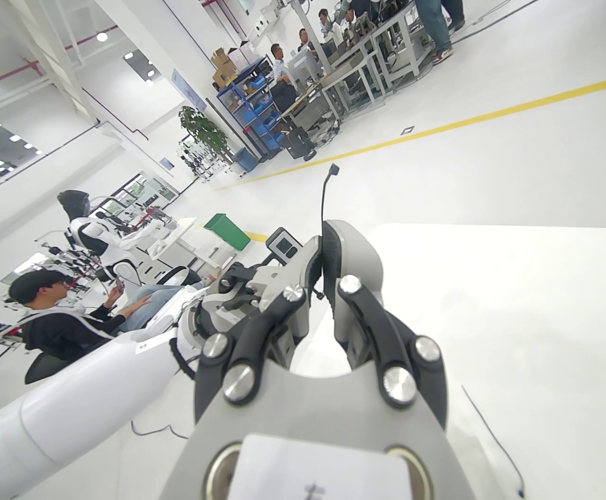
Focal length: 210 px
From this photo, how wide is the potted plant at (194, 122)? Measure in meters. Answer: Approx. 0.56 meters.
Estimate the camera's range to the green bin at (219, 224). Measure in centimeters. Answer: Approx. 235 centimeters.
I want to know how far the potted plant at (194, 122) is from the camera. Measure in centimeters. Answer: Approx. 455 centimeters.
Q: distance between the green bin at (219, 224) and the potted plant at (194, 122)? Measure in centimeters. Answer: Approx. 356 centimeters.
